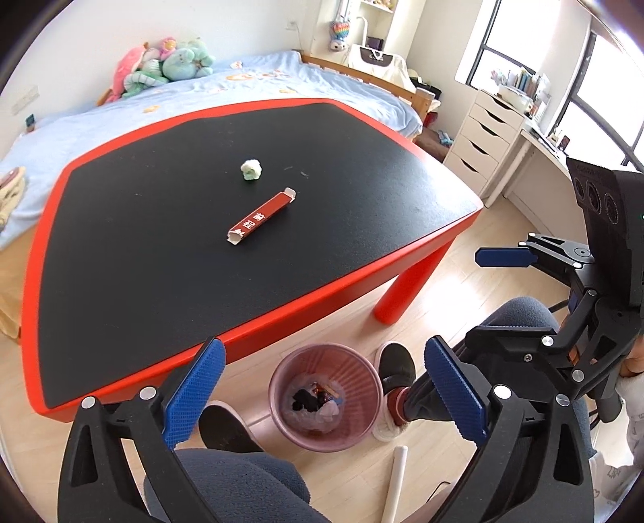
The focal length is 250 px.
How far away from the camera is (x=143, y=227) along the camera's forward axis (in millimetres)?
217

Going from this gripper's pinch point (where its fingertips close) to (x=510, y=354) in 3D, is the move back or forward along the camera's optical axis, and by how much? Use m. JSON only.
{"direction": "back", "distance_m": 0.035}

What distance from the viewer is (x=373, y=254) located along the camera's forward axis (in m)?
0.25

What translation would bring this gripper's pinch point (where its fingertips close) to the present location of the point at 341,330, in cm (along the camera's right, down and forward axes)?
(4.7, 13.3, 57.0)

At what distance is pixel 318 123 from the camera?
43.5 cm

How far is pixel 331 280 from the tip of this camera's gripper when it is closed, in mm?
96

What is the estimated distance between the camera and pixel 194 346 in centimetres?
16.5

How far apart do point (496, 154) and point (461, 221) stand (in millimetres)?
1278

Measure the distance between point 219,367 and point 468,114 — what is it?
1708mm

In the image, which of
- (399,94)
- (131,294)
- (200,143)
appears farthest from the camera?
(399,94)

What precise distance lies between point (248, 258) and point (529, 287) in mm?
1418

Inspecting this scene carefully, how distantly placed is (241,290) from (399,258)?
0.17m

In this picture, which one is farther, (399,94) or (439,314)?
(399,94)

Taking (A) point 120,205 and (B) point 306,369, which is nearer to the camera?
(A) point 120,205

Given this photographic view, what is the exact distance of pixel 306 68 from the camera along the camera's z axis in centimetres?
108.8

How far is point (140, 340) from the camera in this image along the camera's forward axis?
0.508ft

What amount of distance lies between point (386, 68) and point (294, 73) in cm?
72.3

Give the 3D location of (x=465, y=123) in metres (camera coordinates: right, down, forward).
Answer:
(0.878, -0.928, 1.153)

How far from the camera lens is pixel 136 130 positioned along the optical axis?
0.35 metres

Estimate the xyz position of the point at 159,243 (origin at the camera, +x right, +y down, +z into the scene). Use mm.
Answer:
(-169, -30, 211)

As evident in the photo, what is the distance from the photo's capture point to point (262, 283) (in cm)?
20.9

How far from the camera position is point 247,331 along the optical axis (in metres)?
0.18

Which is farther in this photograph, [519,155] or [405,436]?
[519,155]

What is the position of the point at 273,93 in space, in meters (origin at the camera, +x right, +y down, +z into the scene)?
(-0.190, -0.667, 0.733)

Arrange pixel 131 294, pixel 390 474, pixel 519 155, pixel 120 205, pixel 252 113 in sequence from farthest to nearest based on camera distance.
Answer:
1. pixel 519 155
2. pixel 390 474
3. pixel 252 113
4. pixel 120 205
5. pixel 131 294

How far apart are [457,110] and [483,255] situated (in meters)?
2.23

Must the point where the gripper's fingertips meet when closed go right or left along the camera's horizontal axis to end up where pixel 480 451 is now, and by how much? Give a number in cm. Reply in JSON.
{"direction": "right", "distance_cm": 4.1}
